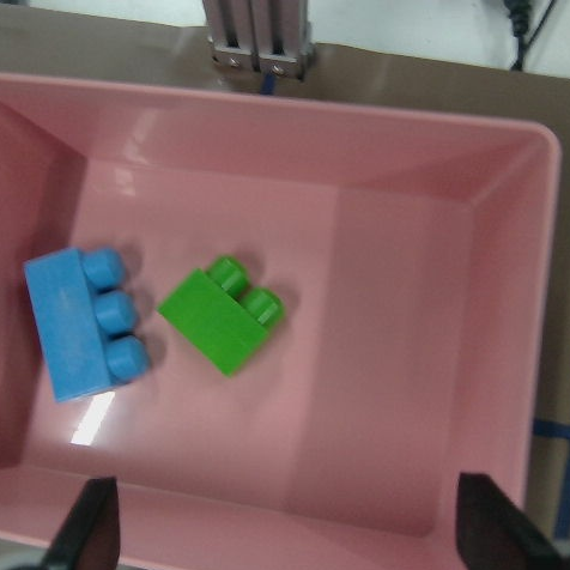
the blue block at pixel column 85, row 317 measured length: 10 cm
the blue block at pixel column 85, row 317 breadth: 6 cm
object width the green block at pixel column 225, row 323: 6 cm
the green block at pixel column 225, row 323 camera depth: 35 cm
